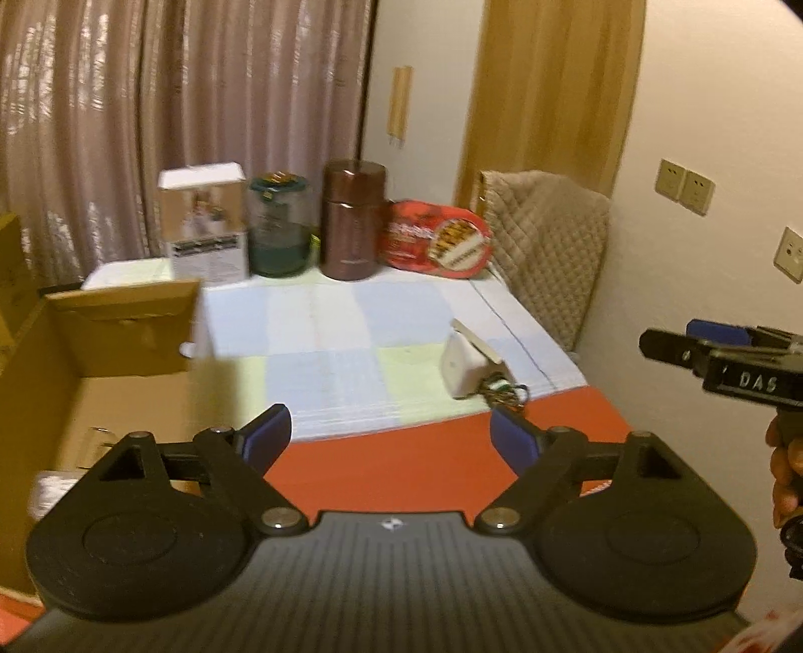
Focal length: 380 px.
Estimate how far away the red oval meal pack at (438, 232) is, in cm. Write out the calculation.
Actual size ≈ 12.7 cm
Edge pixels: (431, 274), (443, 206)
Apparent size = √((443 − 431)² + (274 − 206)²) = 69 px
Distance = focal length × actual size / apparent size = 380 × 12.7 / 69 = 69.9 cm
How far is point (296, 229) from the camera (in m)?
0.600
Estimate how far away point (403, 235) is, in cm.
67.6
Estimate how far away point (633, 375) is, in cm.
88.3
